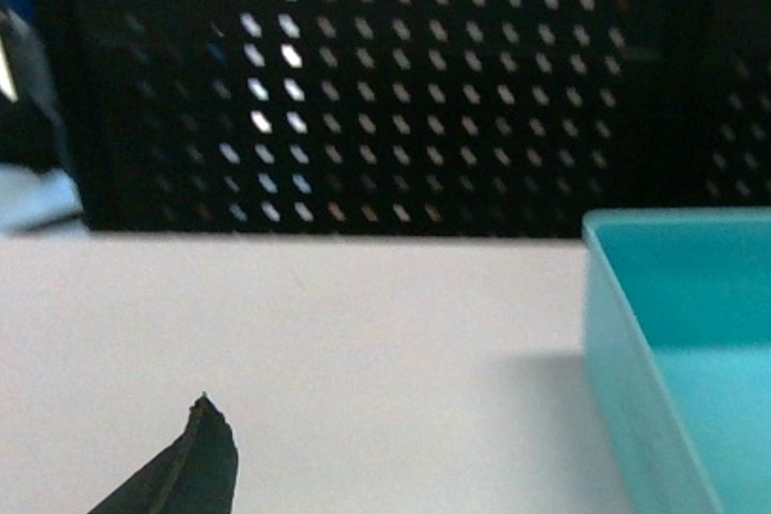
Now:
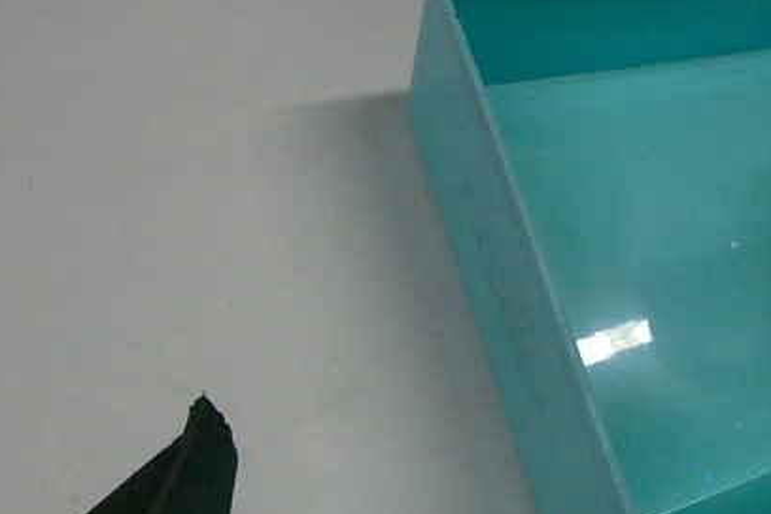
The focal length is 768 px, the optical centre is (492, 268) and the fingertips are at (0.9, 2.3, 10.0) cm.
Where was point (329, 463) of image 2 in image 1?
out of view
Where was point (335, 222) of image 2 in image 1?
[520, 417]
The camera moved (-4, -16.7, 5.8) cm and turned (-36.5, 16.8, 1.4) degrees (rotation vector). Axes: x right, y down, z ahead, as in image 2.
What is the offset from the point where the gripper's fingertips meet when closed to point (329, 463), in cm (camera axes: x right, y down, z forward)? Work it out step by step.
In image 1: out of view, so can't triangulate
Depth ≈ 29.6 cm
Right of the camera = (x - centre x) * depth / focal length = (329 - 492) * 29.6 / 768 = -6.3 cm
Down from the camera = (y - centre y) * depth / focal length = (463 - 268) * 29.6 / 768 = 7.5 cm
Offset = (right, down, depth) - fingertips = (-6.3, 7.5, 29.6) - (0.9, 2.3, 10.0) = (-7.2, 5.2, 19.6) cm
Between the fingers? no
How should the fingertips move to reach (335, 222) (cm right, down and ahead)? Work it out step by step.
In image 1: (520, 417)
Lens distortion: small
Corrected for the turn = (520, 417) rotated by (36.5, -16.8, -1.4) degrees = (271, -104)
Parallax in y = -104 - 222 = -326 px
Pixels from centre = -104 - 268 = -372 px
Depth = (focal length * move down - pixels from centre * move ahead) / parallax = (768 * (-16.7) - (-372) * 5.8) / (-326) = (-12825.6 - (-2157.6)) / (-326) = -10668 / (-326) = 32.7 cm
Right of the camera = (x - centre x) * depth / focal length = (335 - 492) * 32.7 / 768 = -6.7 cm
Down from the camera = (y - centre y) * depth / focal length = (222 - 268) * 32.7 / 768 = -2.0 cm
Offset = (right, down, depth) - fingertips = (-6.7, -2.0, 32.7) - (0.9, 2.3, 10.0) = (-7.6, -4.3, 22.7) cm
Between the fingers? no
